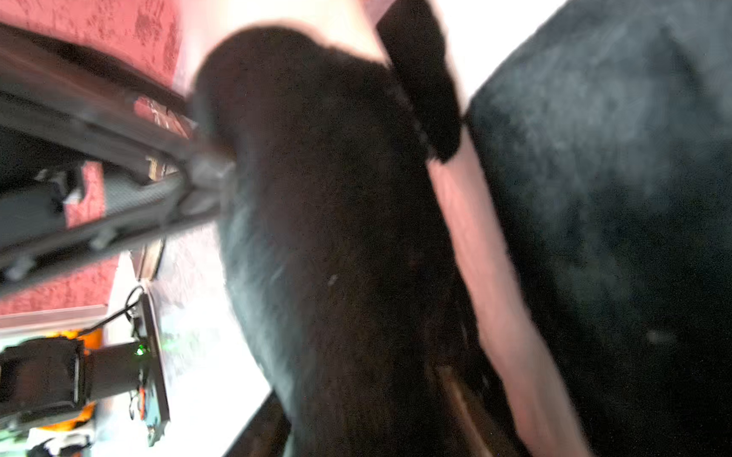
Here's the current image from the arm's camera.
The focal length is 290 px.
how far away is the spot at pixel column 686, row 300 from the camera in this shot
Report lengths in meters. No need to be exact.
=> 0.07 meters.
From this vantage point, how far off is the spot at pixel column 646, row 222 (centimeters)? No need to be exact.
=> 8 centimeters.
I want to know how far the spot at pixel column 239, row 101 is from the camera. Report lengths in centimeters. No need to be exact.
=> 8 centimeters.
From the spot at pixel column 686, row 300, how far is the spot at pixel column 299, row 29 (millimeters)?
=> 129 millimeters.
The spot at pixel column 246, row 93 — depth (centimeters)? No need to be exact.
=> 8 centimeters.
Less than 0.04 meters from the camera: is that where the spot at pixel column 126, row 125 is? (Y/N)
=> N.
